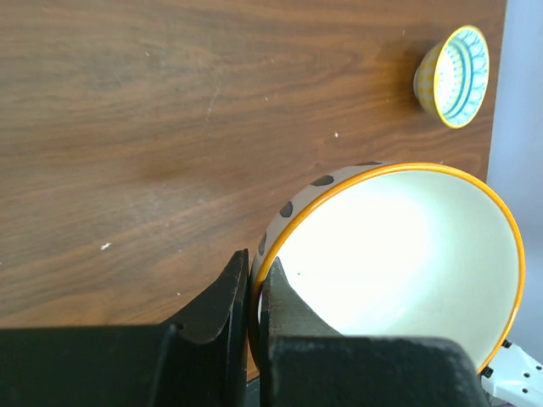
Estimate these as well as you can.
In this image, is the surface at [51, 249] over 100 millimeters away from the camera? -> yes
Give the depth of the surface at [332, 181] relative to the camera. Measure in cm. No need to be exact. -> It's 11 centimeters away.
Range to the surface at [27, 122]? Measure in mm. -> Approximately 241 millimeters.
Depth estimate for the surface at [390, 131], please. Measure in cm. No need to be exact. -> The surface at [390, 131] sits about 45 centimeters away.
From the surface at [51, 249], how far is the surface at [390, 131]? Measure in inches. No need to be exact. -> Straight line: 16 inches.
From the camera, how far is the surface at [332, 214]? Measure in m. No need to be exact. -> It's 0.15 meters away.
